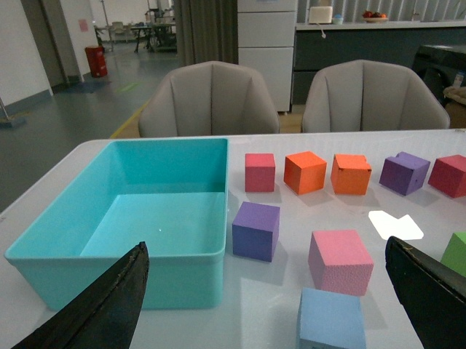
my fingertips and the block at column 340, row 263, less than 140mm apart?
Nope
